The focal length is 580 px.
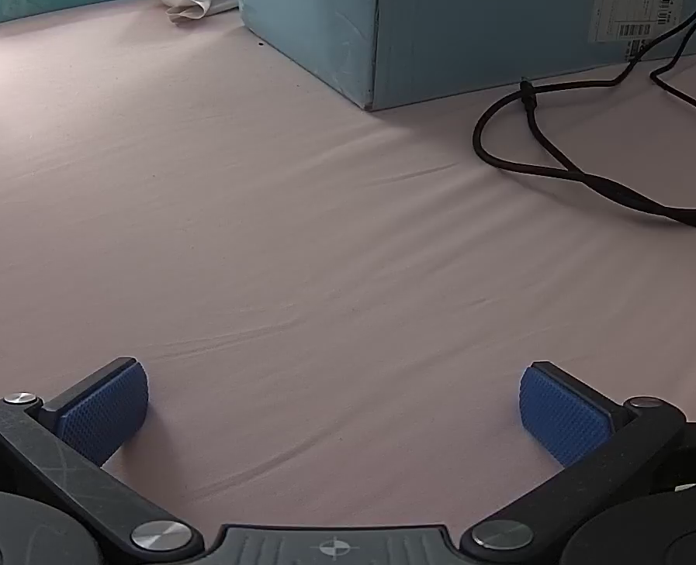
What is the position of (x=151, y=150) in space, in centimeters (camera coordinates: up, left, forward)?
(6.0, 9.1, 25.4)

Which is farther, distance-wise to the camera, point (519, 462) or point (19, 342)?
point (19, 342)

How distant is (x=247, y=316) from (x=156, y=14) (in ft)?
1.182

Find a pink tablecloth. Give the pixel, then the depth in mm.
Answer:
[271, 215], 219 mm

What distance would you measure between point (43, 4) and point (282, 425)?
48.6 centimetres

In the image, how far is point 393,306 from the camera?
18.5 cm

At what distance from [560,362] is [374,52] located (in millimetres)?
176

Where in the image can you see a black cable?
(619, 194)

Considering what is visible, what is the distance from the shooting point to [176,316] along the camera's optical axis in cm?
17.7

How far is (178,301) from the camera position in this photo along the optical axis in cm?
18.2

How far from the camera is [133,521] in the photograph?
0.202 feet

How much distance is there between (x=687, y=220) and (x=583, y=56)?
0.571 ft

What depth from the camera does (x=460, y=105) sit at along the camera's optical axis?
0.989 feet

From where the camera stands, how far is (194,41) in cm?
37.1

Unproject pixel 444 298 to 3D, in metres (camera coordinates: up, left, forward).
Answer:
(-0.005, -0.032, 0.189)

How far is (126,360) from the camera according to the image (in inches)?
5.37

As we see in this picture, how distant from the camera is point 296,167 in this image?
246 mm

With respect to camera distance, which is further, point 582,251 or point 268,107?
point 268,107

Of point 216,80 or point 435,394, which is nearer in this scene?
point 435,394
